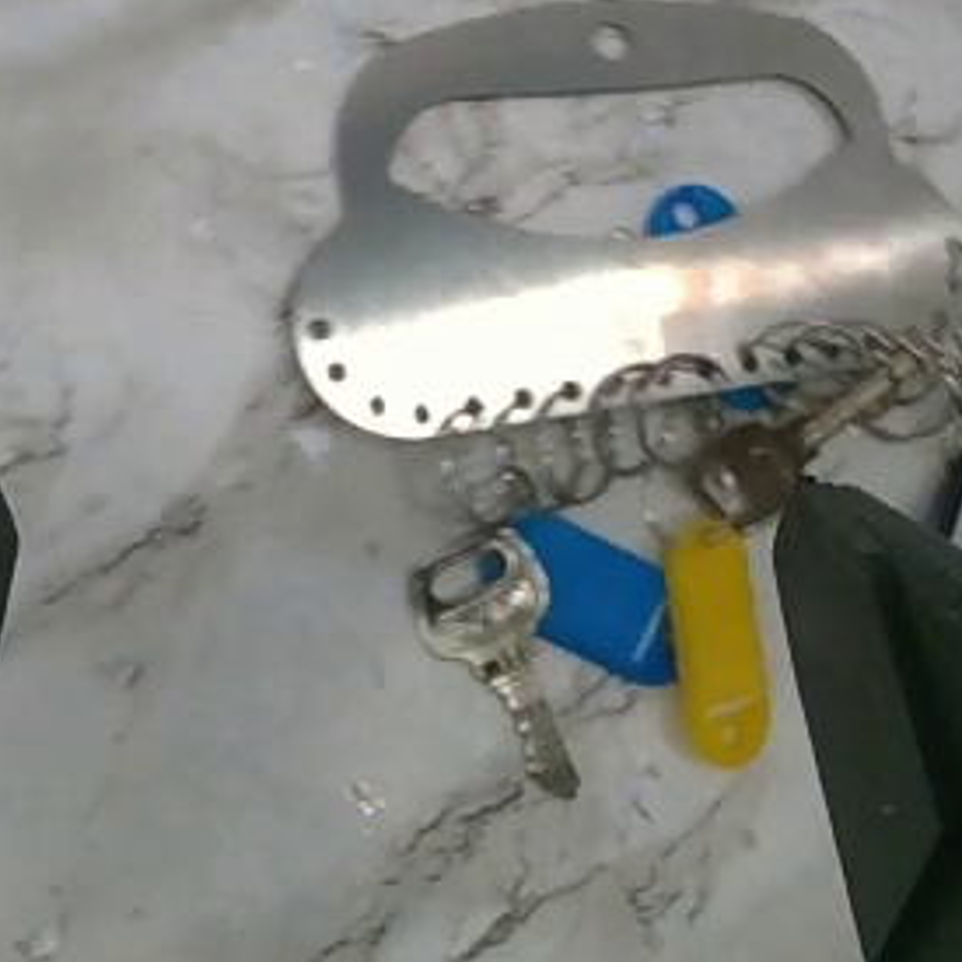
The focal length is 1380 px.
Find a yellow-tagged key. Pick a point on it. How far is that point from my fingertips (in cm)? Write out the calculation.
Where the fingertips would meet: pixel (390, 516), depth ≈ 14.9 cm
Yellow-tagged key: pixel (708, 568), depth ≈ 27.0 cm
Forward = object depth - fingertip depth = 27.0 - 14.9 = 12.1 cm
Right of the fingertips ≈ 5.7 cm
Down from the fingertips ≈ 2.6 cm
Total distance = √(forward² + right² + down²) = √(12.1² + 5.7² + 2.6²) = 13.6 cm
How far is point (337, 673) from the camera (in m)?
0.25
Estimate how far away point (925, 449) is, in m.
0.30
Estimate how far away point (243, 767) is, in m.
0.24
